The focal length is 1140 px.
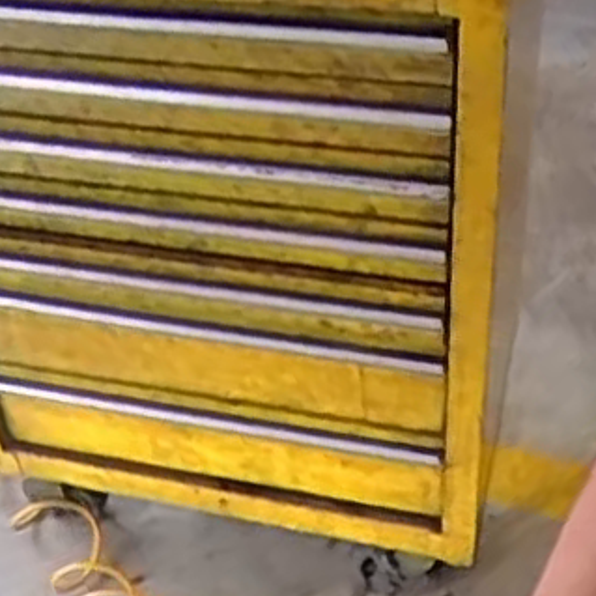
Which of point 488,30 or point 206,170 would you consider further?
point 206,170

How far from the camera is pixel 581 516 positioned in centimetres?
44.4

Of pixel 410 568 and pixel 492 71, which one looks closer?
pixel 492 71

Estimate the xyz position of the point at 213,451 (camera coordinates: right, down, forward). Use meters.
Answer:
(-0.104, 0.189, 1.412)

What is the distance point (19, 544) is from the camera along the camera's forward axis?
1.685m

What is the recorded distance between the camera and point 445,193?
1074 mm

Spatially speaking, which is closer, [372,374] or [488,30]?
[488,30]

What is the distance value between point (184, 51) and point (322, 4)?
0.453 ft

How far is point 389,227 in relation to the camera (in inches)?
44.11

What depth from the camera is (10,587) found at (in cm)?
164.1

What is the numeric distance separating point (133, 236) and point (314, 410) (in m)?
0.309

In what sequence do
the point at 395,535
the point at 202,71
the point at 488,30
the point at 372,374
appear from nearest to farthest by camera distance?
the point at 488,30 → the point at 202,71 → the point at 372,374 → the point at 395,535

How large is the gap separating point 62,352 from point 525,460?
740mm

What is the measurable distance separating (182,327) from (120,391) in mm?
182

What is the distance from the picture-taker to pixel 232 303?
1233 millimetres

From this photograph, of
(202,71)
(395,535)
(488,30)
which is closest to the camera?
(488,30)

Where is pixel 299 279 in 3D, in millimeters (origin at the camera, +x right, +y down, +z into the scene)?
(2, -19, 1174)

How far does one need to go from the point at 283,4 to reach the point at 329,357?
446 mm

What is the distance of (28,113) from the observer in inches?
44.13

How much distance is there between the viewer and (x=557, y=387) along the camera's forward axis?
72.46 inches

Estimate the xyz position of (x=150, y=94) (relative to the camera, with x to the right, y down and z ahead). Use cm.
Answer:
(-13.9, -19.1, 105.7)

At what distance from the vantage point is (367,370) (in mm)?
1269

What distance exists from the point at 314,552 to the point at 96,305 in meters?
0.519
